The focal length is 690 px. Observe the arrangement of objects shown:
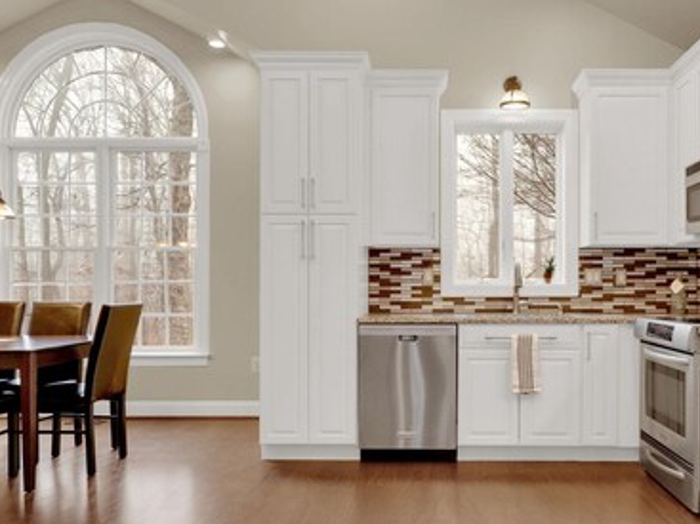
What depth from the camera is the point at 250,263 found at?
5.73 metres

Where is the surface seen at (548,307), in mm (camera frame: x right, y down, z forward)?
(1407, 325, 4792)

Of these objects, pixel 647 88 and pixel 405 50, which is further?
pixel 405 50

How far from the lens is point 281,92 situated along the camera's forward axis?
4370mm

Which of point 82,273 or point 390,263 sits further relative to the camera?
point 82,273

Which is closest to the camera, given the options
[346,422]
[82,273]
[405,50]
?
[346,422]

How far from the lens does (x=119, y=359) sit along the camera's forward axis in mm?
4347

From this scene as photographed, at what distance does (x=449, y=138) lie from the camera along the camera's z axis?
493 cm

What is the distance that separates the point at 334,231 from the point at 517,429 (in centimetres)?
165

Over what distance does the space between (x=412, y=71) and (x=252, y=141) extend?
69.1 inches

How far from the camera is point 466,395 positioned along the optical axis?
13.7 feet

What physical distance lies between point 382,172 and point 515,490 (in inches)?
85.3

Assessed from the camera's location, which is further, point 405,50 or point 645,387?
point 405,50

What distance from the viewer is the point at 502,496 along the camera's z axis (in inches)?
138

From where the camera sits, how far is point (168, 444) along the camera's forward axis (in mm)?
4881

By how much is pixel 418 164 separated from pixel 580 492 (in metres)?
2.25

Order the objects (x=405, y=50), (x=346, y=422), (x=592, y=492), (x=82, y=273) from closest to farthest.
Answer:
(x=592, y=492) < (x=346, y=422) < (x=405, y=50) < (x=82, y=273)

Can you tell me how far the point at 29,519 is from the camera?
133 inches

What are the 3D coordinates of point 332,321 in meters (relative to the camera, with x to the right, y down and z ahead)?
(-0.10, 0.36, 4.28)

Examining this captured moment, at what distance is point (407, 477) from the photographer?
3923 mm

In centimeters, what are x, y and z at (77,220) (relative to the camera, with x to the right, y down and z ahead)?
(-225, -34, 610)

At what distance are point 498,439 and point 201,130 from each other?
3451 millimetres

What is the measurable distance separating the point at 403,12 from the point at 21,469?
154 inches
